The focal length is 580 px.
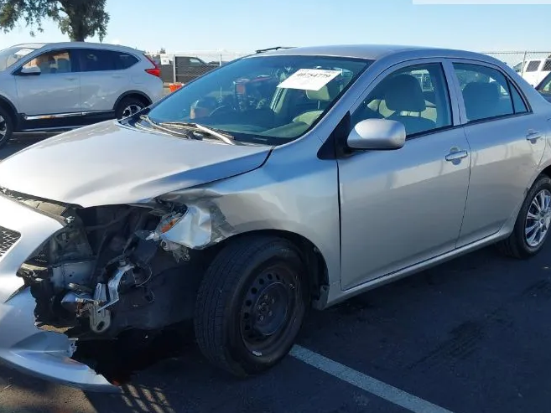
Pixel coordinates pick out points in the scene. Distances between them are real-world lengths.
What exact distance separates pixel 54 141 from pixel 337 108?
1.76 metres

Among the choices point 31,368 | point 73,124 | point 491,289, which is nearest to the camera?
point 31,368

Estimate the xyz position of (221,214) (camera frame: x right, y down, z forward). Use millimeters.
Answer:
(-260, 37, 2796)

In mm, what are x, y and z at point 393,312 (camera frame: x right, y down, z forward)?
(821, 735, 4044)

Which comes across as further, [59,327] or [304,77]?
[304,77]

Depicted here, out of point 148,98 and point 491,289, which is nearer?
point 491,289

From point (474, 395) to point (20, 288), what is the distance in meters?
2.34

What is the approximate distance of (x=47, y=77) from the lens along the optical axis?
33.8 ft

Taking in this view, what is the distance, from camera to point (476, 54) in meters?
4.64

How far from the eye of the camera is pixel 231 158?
9.87ft

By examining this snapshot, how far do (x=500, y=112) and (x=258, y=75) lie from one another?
195 cm

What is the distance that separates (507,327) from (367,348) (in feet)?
3.44

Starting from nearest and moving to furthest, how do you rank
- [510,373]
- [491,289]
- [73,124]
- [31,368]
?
[31,368] → [510,373] → [491,289] → [73,124]

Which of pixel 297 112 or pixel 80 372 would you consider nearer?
pixel 80 372

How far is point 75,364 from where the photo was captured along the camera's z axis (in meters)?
2.57

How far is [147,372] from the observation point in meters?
3.13

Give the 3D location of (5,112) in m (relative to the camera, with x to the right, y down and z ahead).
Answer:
(-4.68, -1.63, 9.97)

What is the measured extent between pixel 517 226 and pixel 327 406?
9.17 ft

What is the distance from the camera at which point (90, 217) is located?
286 centimetres

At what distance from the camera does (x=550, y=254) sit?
539 centimetres

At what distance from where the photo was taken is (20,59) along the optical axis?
1016cm

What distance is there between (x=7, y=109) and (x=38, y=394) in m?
8.37

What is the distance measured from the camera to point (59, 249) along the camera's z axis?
8.95 ft
